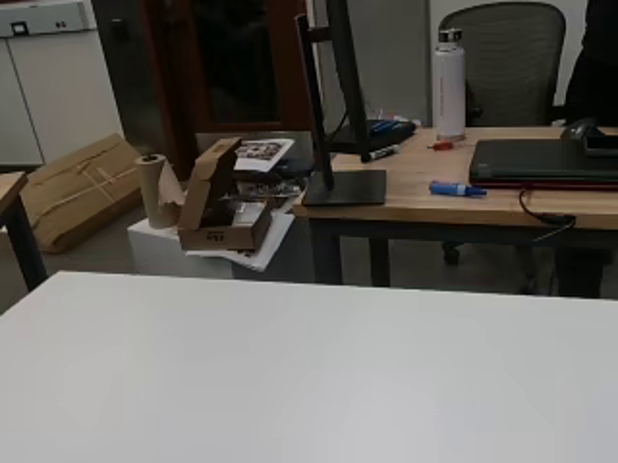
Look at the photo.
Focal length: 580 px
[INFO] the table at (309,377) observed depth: 20 inches
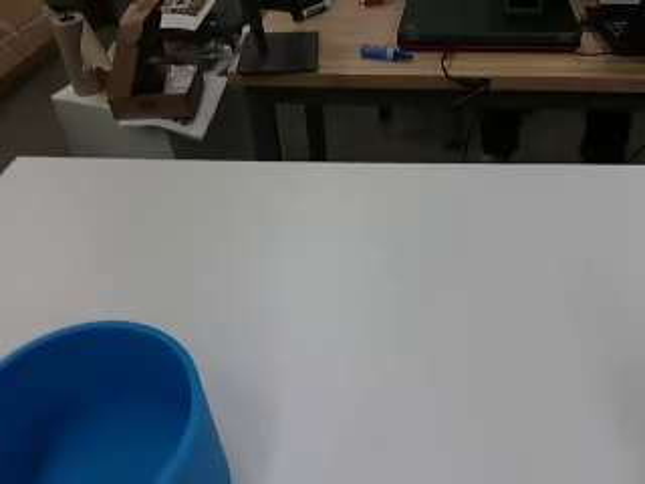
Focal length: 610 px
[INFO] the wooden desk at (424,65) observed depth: 45 inches
